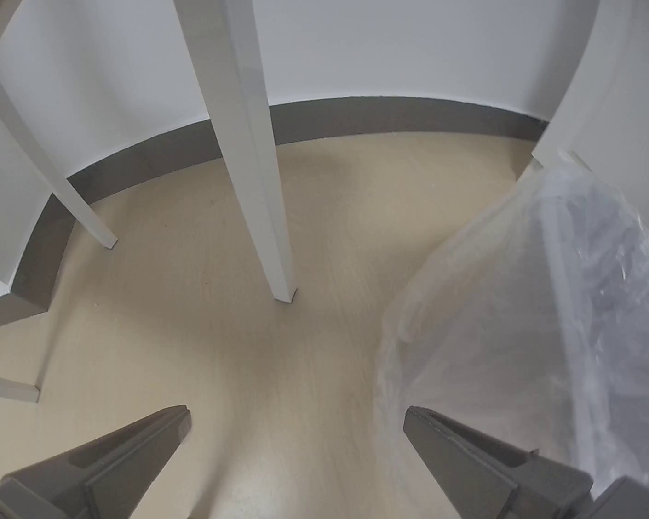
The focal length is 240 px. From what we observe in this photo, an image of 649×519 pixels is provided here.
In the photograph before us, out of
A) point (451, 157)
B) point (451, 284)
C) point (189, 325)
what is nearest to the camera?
point (189, 325)

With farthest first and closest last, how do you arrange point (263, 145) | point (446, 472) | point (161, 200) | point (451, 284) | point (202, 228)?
point (161, 200) > point (202, 228) > point (451, 284) > point (263, 145) > point (446, 472)

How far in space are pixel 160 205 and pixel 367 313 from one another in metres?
0.44

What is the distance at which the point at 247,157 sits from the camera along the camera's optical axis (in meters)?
0.14

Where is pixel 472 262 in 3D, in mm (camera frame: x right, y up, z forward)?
(249, 2, 372)

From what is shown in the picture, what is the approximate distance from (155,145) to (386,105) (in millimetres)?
505

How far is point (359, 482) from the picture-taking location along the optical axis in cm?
19.3

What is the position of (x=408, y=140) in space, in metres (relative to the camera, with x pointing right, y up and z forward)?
(0.204, 0.289, 0.545)

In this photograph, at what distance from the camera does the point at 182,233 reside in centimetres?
37.2

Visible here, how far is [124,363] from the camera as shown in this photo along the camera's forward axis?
244mm

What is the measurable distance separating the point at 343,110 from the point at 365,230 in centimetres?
29.9

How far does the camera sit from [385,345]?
0.28 meters

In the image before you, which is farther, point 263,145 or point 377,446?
point 377,446

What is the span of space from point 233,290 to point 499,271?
0.43 metres

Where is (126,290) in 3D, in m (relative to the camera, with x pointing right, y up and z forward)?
(-0.321, -0.041, 0.306)

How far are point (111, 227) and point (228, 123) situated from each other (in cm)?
46.6

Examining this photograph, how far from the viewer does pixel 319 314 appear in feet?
0.99

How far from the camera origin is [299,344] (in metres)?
0.28

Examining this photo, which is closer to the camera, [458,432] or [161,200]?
[458,432]

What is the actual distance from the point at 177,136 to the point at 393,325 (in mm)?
529

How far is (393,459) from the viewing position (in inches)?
8.21

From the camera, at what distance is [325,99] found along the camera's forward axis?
0.46 m

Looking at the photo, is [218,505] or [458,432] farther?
[218,505]
